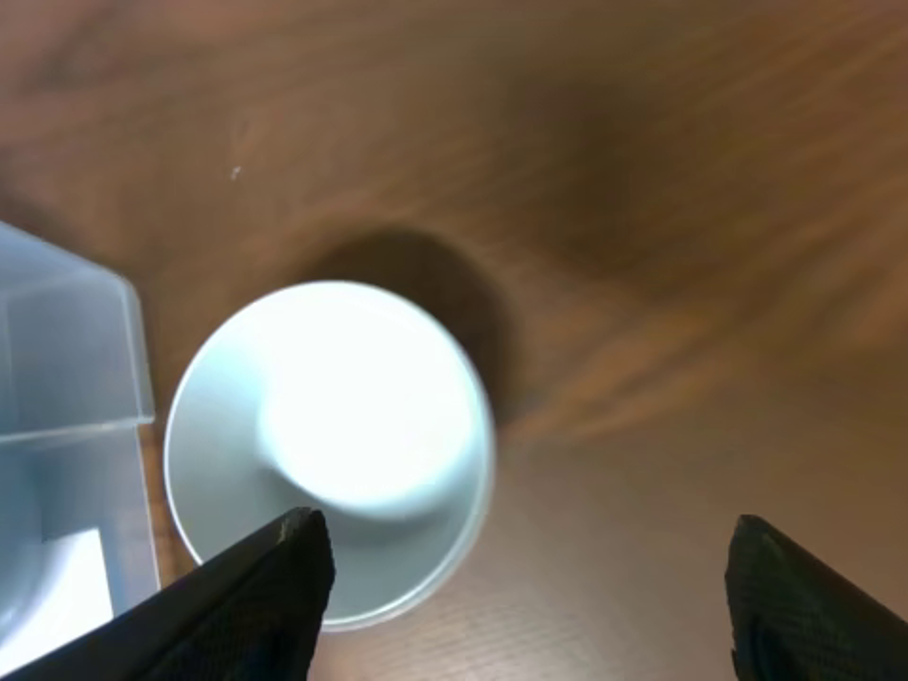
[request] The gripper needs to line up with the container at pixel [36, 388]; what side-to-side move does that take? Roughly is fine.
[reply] 0.21 meters left
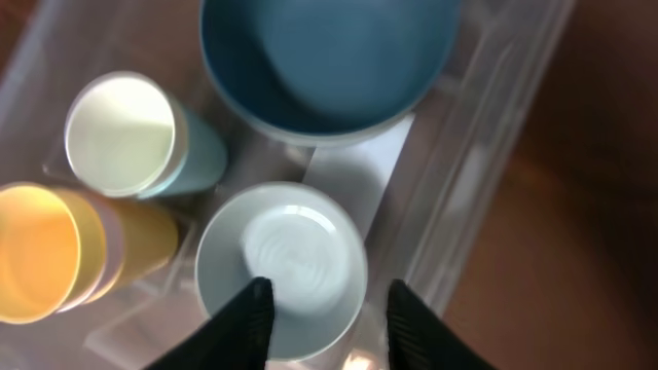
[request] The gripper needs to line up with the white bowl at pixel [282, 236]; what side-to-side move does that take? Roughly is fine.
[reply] 0.04 meters left
